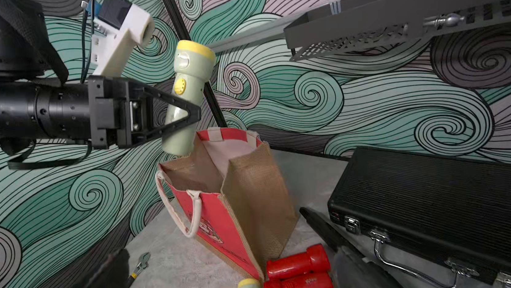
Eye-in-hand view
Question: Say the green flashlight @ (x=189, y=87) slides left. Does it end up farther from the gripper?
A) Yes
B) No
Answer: A)

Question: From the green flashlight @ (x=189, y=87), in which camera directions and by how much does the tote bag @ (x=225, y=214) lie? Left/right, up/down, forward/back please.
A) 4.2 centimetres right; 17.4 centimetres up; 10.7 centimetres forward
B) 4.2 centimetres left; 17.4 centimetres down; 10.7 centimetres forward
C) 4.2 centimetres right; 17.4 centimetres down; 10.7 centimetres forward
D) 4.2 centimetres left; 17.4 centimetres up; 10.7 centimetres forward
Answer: C)

